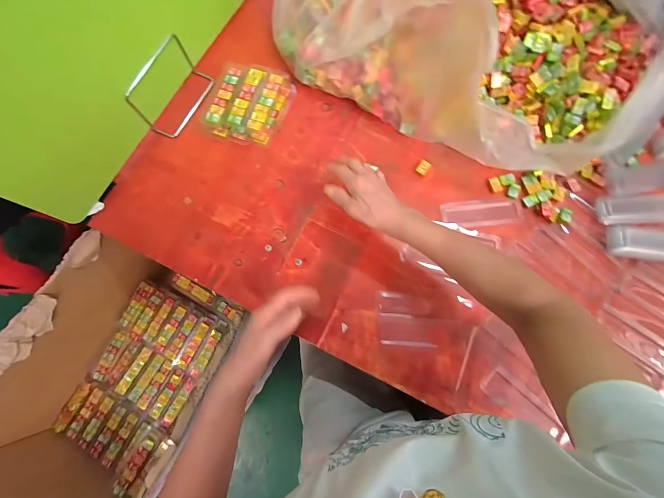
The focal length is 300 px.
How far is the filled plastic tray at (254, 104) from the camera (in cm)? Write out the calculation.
Endpoints: (261, 67), (236, 140)
Physical span ~ 14.4 cm
Apparent span = sqrt((261 - 236)**2 + (140 - 67)**2) = 77 px
Distance = focal length * physical span / apparent span = 300 * 14.4 / 77 = 56.1 cm
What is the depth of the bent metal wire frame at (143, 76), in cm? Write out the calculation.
Endpoints: (191, 58), (140, 118)
Physical span ~ 14.1 cm
Apparent span = sqrt((191 - 140)**2 + (118 - 58)**2) = 79 px
Distance = focal length * physical span / apparent span = 300 * 14.1 / 79 = 53.5 cm
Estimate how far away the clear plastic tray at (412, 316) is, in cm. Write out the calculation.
Endpoints: (377, 320), (439, 320)
Physical span ~ 10.1 cm
Apparent span = 439 - 377 = 62 px
Distance = focal length * physical span / apparent span = 300 * 10.1 / 62 = 48.9 cm
